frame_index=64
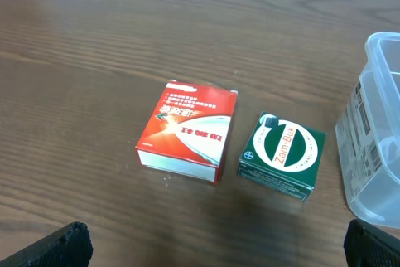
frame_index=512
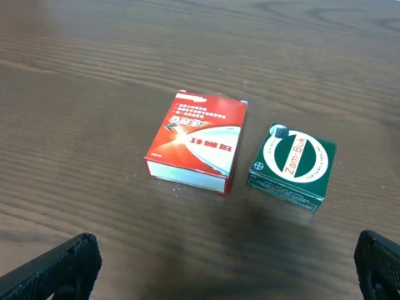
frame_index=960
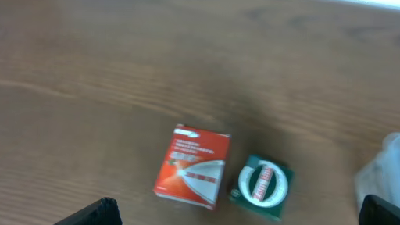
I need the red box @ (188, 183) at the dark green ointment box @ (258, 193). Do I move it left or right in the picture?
right
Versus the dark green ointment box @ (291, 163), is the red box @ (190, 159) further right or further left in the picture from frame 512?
left
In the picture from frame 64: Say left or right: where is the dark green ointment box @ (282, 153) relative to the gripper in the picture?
right
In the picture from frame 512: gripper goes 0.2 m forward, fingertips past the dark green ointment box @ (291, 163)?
yep
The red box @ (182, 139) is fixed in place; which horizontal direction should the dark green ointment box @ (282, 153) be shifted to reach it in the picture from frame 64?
left
